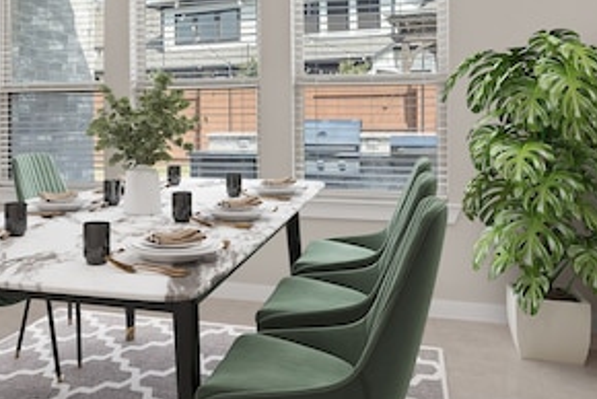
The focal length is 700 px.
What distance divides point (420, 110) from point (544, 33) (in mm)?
929

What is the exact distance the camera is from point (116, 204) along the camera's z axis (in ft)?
8.98

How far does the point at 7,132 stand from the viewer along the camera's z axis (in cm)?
471

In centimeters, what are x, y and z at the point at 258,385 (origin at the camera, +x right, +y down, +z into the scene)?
(-10, 43, 172)

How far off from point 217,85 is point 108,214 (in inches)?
79.6

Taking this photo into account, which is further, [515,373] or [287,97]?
[287,97]

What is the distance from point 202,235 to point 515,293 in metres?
2.02

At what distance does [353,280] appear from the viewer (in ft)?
8.91

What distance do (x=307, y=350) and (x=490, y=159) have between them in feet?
5.45

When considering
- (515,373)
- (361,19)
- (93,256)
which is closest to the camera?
(93,256)

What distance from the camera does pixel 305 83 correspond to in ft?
14.0

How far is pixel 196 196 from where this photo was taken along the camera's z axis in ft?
9.68

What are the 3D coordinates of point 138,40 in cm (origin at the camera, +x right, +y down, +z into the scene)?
(-103, -103, 441)

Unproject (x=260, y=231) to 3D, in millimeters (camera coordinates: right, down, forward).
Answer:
(-126, 96, 2239)

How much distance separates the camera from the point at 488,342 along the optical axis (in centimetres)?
380

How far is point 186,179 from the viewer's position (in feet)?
12.0

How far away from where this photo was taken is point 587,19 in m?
3.90

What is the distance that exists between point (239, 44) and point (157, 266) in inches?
110

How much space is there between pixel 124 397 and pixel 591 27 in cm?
296

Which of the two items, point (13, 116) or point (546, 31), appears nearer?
point (546, 31)

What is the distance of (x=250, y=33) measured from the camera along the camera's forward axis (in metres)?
4.29

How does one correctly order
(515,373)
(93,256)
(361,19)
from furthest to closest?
(361,19)
(515,373)
(93,256)
